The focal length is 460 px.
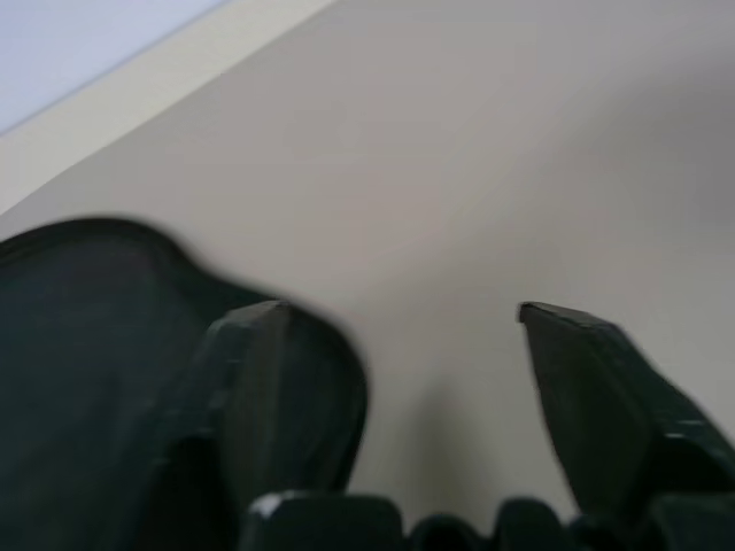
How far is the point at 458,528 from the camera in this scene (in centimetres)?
6.1

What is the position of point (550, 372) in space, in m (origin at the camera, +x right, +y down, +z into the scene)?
(0.036, 0.018, 0.088)

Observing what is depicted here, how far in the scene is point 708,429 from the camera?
6.1 centimetres

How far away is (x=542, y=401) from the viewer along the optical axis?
0.302ft

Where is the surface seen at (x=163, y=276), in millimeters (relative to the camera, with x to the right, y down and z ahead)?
(-88, -1, 197)

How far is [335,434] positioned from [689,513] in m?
0.110

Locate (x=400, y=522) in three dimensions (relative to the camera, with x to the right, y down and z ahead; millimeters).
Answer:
(4, 31, 57)

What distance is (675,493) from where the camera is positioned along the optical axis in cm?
6.1

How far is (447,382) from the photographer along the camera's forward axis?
14.8cm

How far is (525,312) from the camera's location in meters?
0.106

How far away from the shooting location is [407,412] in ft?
0.482

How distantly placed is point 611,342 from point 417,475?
7.8cm

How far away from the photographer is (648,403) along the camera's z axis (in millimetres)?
63

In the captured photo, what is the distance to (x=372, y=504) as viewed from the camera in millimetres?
59
